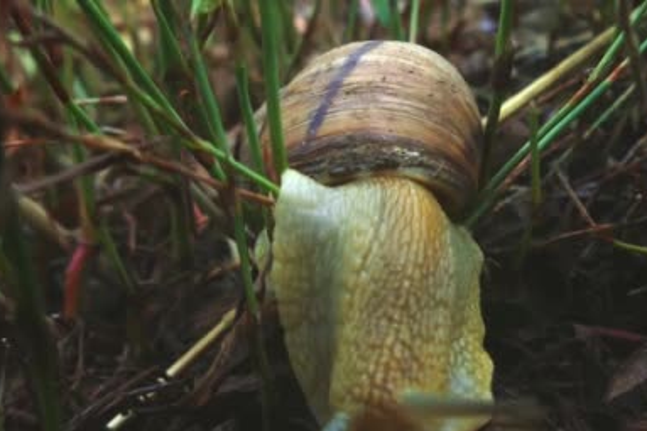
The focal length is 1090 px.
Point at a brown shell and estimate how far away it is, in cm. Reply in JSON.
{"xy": [384, 119], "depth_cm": 18.9}
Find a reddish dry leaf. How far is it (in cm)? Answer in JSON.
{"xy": [637, 370], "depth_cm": 19.1}
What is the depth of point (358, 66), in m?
0.20
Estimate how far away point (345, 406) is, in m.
0.17
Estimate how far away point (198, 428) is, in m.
0.19
